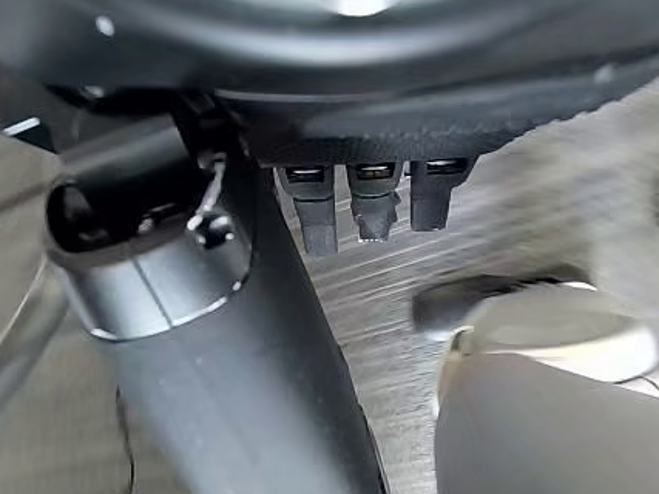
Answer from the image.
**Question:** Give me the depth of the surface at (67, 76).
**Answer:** Approx. 5.1 cm.

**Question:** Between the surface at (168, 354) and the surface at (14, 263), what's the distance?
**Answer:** Approx. 76.3 cm.

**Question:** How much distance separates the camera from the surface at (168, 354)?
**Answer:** Approx. 6.1 cm.

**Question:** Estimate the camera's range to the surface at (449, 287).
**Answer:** Approx. 55.3 cm.

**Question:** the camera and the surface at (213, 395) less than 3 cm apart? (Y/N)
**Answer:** N.

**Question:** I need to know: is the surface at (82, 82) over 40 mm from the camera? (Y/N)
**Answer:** Y.

